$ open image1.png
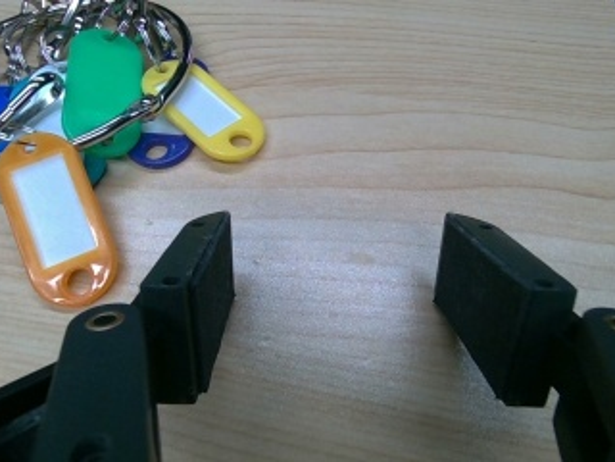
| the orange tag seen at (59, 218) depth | 10.6 cm |
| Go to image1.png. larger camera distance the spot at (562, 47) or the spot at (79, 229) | the spot at (562, 47) |
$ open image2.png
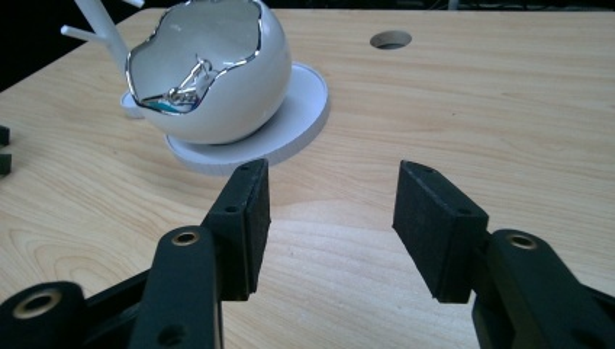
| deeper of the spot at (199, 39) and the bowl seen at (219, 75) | the spot at (199, 39) |
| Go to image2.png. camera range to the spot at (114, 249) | 24.3 cm |
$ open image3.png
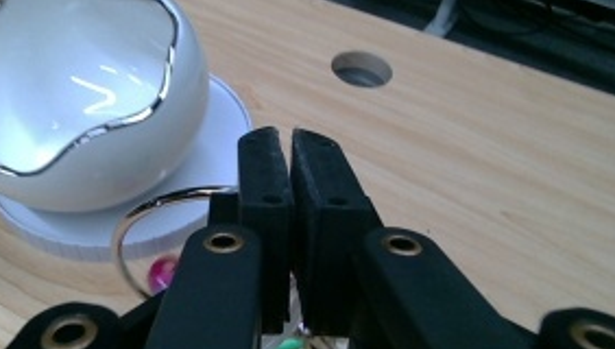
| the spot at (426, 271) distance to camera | 6.9 cm |
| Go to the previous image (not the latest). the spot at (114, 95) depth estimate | 41.5 cm |
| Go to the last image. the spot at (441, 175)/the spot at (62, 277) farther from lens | the spot at (441, 175) |
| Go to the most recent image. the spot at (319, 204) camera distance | 8.0 cm |
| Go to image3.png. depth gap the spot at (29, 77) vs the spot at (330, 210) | 17.1 cm |
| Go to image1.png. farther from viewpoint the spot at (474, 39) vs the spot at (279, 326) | the spot at (474, 39) |
